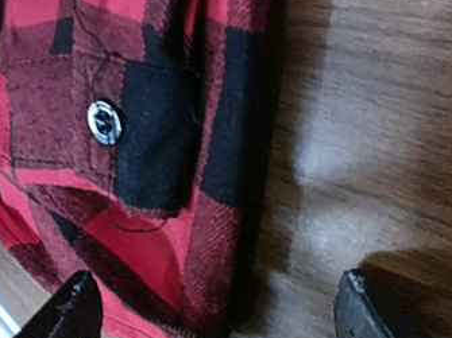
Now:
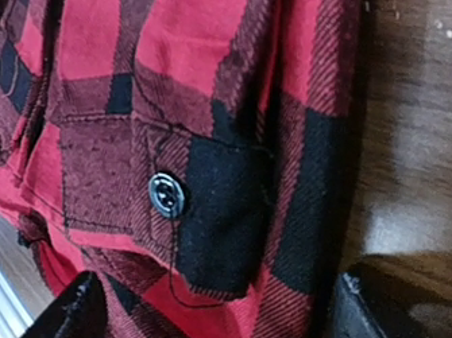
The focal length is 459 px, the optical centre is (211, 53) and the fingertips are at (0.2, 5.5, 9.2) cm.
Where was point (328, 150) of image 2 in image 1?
[247, 63]
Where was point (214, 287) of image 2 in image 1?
[148, 205]
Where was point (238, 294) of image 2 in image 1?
[171, 212]
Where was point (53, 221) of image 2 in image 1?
[1, 167]
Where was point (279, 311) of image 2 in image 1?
[209, 227]
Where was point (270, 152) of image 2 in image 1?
[196, 72]
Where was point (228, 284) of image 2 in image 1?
[161, 202]
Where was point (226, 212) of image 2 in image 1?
[157, 130]
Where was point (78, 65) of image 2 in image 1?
[26, 13]
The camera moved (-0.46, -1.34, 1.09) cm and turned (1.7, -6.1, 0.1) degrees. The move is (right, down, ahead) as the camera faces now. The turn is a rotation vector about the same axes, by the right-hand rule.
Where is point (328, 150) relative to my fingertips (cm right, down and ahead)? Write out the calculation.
Same point in image 1: (247, 63)
Lens distortion: small
With the camera's turn undone = (247, 63) rotated by (-1.7, 6.1, -0.1) degrees = (297, 77)
Disparity in y = 77 - 150 = -73 px
Pixels from centre = 77 - 53 = 24 px
Depth = (focal length * move down - pixels from centre * move ahead) / disparity = (459 * (-1.34) - 24 * 1.09) / (-73) = (-615.06 - 26.16) / (-73) = -641.22 / (-73) = 8.8 cm
Right of the camera = (x - centre x) * depth / focal length = (328 - 211) * 8.8 / 459 = 2.2 cm
Down from the camera = (y - centre y) * depth / focal length = (150 - 53) * 8.8 / 459 = 1.9 cm
From the fingertips = (right, down, depth) - fingertips = (2.2, 1.9, 8.8) - (0.2, 5.5, 9.2) = (2.0, -3.6, -0.4) cm
Would the fingertips close on that exact spot? no
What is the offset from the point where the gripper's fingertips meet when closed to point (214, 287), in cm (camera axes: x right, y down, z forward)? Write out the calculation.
Same point in image 1: (148, 205)
Lens distortion: too large to triangulate
Estimated depth: about 9.6 cm
Right of the camera: about 0.1 cm
Down from the camera: about 5.4 cm
From the fingertips = (right, down, depth) - fingertips = (0.1, 5.4, 9.6) - (0.2, 5.5, 9.2) = (-0.1, -0.1, 0.4) cm
Would the fingertips close on that exact spot? yes
